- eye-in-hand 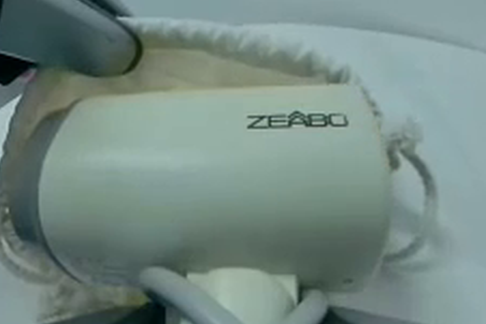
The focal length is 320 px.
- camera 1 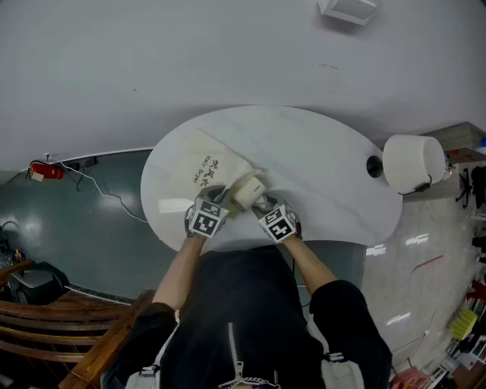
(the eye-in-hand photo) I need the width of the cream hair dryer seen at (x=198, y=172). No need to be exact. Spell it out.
five centimetres

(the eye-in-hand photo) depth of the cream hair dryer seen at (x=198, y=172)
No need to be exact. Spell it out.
nine centimetres

